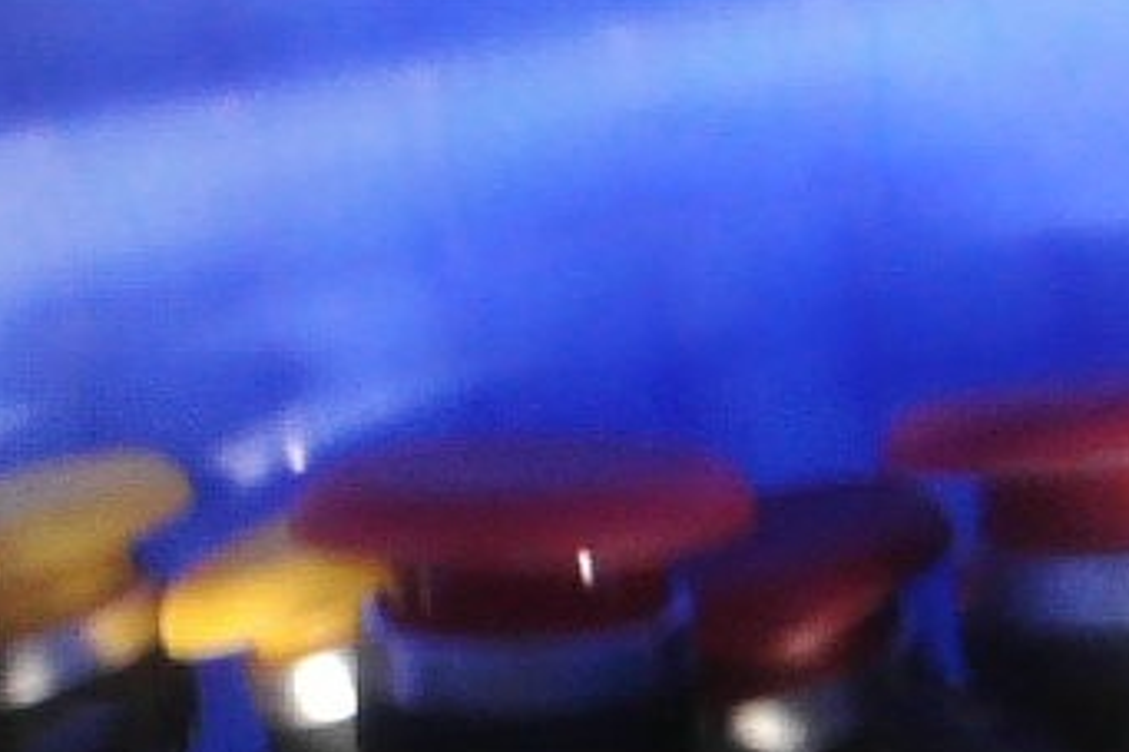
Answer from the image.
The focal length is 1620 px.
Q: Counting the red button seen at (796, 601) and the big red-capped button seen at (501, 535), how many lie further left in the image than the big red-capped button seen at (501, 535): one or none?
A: none
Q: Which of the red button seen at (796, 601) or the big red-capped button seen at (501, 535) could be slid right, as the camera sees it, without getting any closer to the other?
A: the red button
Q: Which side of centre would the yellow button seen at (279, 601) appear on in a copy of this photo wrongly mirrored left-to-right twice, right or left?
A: left
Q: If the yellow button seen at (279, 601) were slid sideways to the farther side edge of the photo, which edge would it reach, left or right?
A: right
